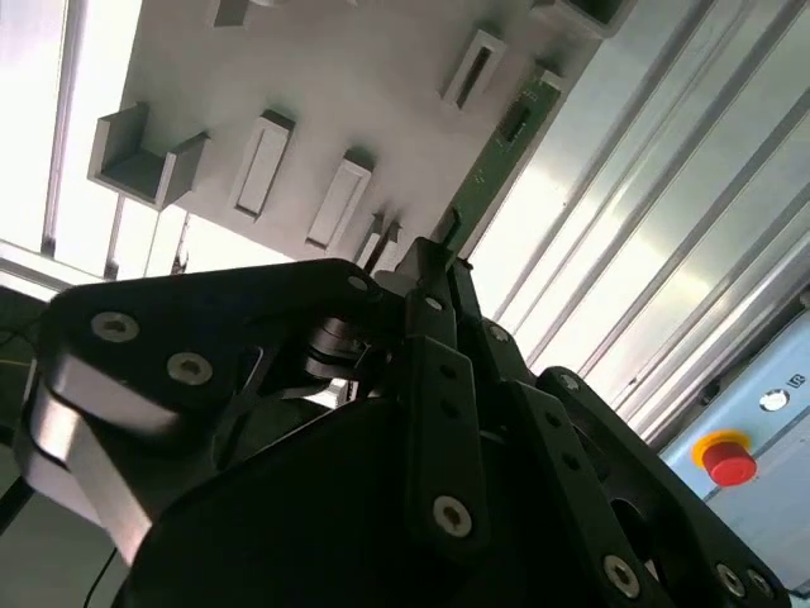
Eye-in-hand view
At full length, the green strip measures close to 5.9 cm.
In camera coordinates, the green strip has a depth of 15.5 cm.
